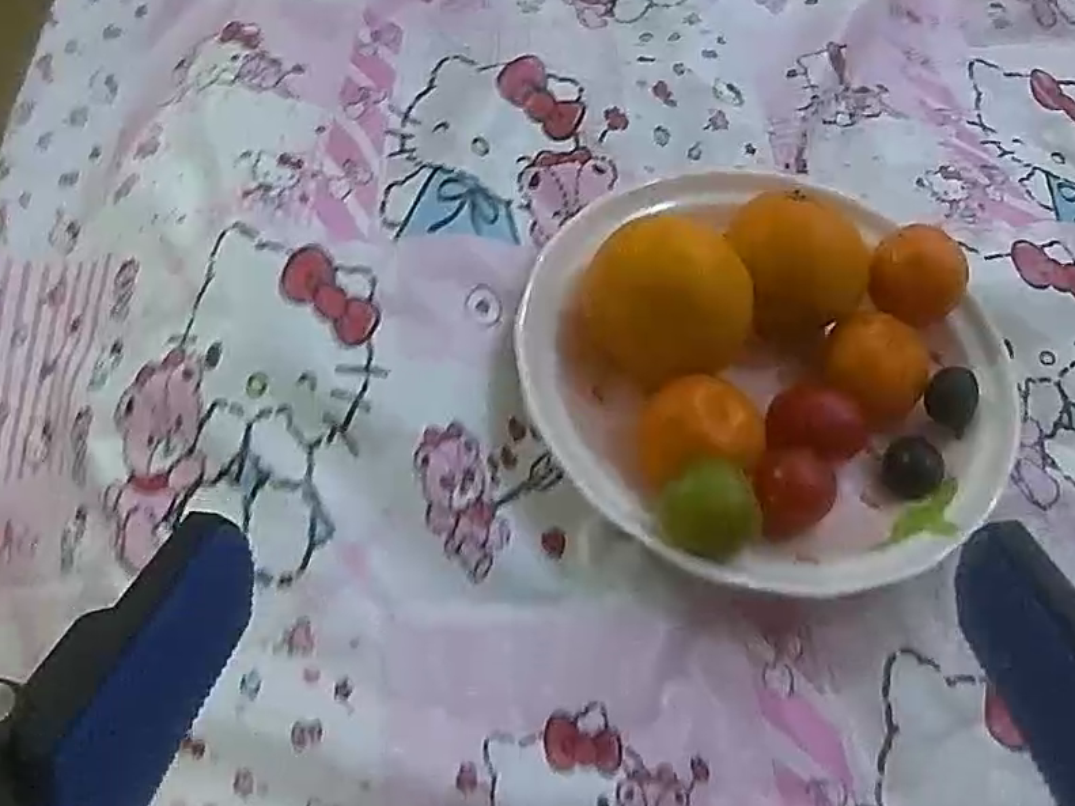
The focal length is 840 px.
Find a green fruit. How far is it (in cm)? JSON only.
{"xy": [706, 507], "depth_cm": 24.6}
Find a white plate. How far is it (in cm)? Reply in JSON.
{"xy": [871, 544], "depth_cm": 27.1}
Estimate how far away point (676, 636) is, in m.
0.252
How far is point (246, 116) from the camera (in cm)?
35.0
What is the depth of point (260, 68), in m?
0.375
